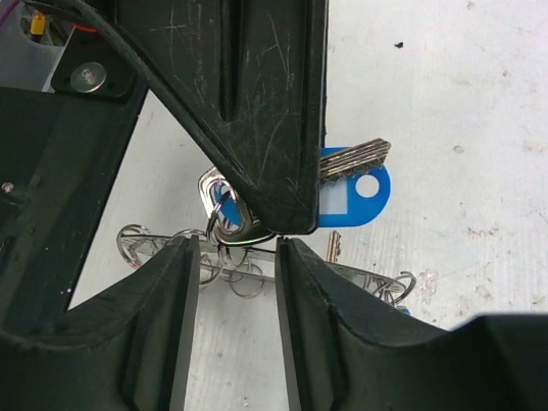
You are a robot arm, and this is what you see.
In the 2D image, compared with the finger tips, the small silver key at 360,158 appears higher.
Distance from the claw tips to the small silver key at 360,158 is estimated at 5 cm.
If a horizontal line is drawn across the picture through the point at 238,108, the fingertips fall below it.
